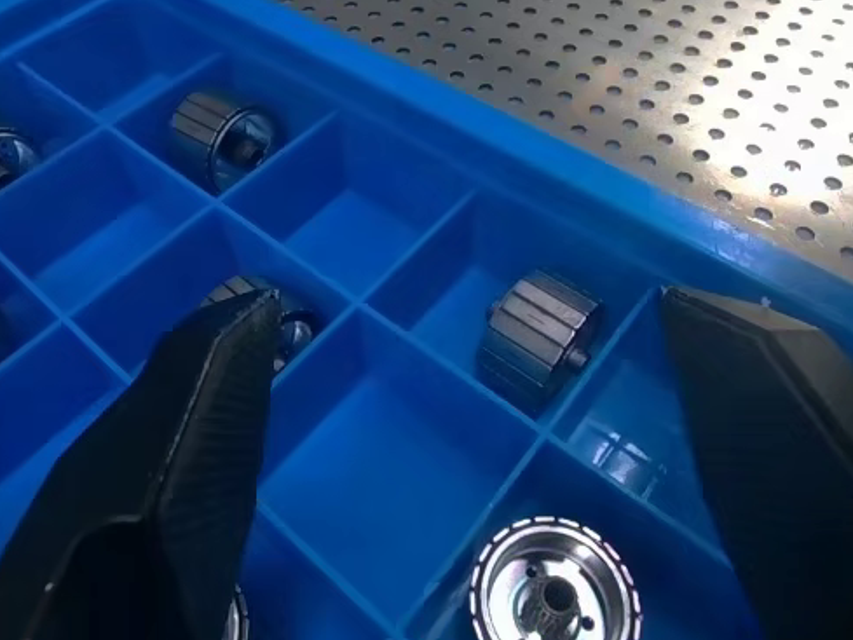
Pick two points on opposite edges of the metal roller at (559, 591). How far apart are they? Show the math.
Real size ≈ 3.5 cm
Edges: (470, 591), (635, 591)
Size in pixels = 635 − 470 = 165 px
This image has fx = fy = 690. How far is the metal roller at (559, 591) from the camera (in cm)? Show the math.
Depth = focal length × real size / size in pixels = 690 × 3.5 / 165 = 14.6 cm
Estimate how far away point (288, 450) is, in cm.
18.3
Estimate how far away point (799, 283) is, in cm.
15.2
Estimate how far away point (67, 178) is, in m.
0.222
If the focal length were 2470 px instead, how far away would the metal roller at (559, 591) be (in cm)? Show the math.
Depth = focal length × real size / size in pixels = 2470 × 3.5 / 165 = 52.4 cm
